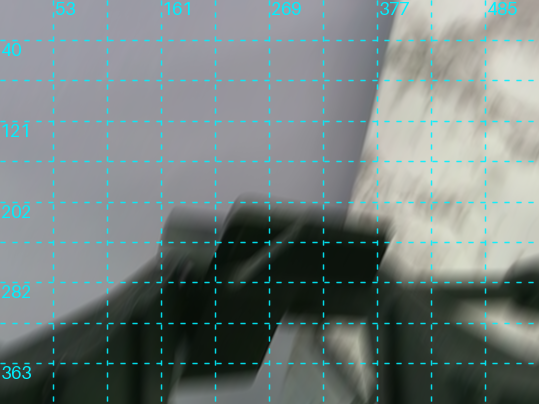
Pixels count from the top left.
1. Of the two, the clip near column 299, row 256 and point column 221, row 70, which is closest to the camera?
clip near column 299, row 256
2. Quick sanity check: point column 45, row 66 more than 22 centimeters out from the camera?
Yes
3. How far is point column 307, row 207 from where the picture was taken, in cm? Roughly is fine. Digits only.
65
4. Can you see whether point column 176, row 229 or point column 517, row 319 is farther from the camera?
point column 517, row 319
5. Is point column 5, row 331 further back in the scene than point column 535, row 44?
Yes
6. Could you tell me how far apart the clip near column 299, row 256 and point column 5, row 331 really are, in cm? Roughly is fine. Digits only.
58
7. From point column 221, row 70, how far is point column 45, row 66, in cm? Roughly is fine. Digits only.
17
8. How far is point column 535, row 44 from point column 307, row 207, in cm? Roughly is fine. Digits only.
34
